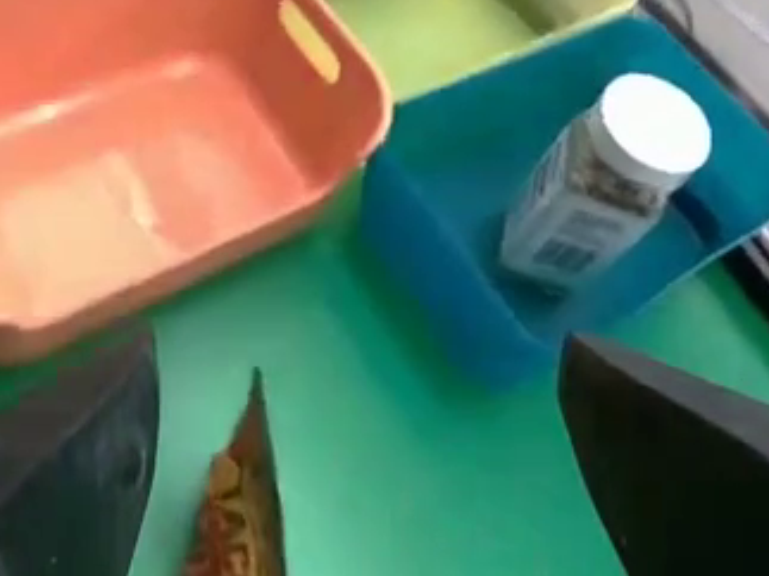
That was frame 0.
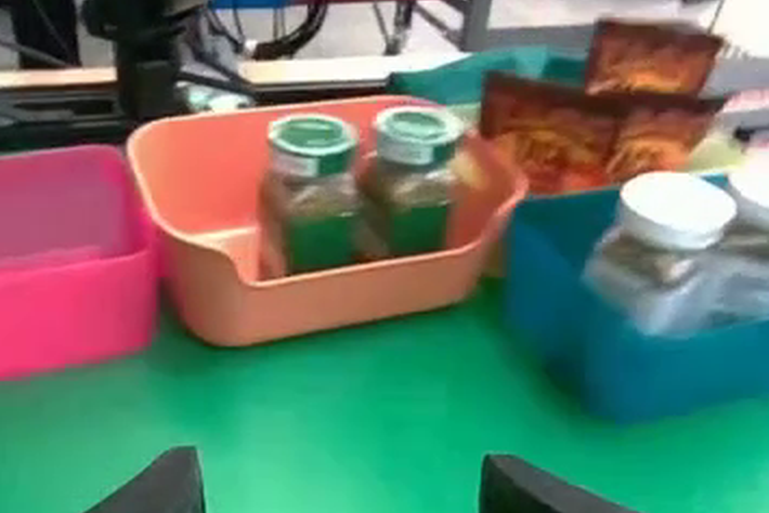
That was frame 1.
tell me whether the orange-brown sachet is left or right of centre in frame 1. right
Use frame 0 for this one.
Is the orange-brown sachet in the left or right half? left
